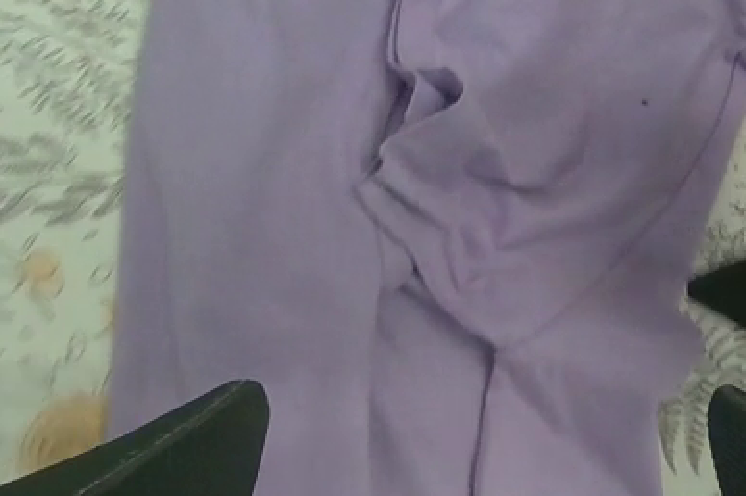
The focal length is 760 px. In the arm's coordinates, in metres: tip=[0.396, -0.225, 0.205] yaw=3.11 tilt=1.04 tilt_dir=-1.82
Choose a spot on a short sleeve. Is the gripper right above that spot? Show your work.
Short sleeve: pixel (573, 87)
Going straight down, the gripper lands at: (346, 401)
Error right in the image ≈ 0.099 m
Error up in the image ≈ 0.146 m
Image right, in the arm's axes = (cos(yaw), sin(yaw)) = (cos(3.11), sin(3.11)) = (-1.000, 0.032)
Image up, in the arm's axes = (-sin(yaw), cos(yaw)) = (-0.032, -1.000)
Move = error right × image right + error up × image up = 0.099 × (-1.000, 0.032) + 0.146 × (-0.032, -1.000) = (-0.104, -0.143) m
New position = tip + move = (0.396, -0.225) + (-0.104, -0.143) = (0.292, -0.368) m
Distance to move = √((-0.104)² + (-0.143)²) = 0.177 m
Lined up (within 0.02 m)? 0.177 ≥ 0.02, so no
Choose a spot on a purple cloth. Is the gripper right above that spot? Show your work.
Purple cloth: pixel (429, 148)
Going straight down, the gripper lands at: (346, 401)
Error right in the image ≈ 0.031 m
Error up in the image ≈ 0.108 m
Image right, in the arm's axes = (cos(yaw), sin(yaw)) = (cos(3.11), sin(3.11)) = (-1.000, 0.032)
Image up, in the arm's axes = (-sin(yaw), cos(yaw)) = (-0.032, -1.000)
Move = error right × image right + error up × image up = 0.031 × (-1.000, 0.032) + 0.108 × (-0.032, -1.000) = (-0.034, -0.107) m
New position = tip + move = (0.396, -0.225) + (-0.034, -0.107) = (0.362, -0.332) m
Distance to move = √((-0.034)² + (-0.107)²) = 0.112 m
Lined up (within 0.02 m)? 0.112 ≥ 0.02, so no
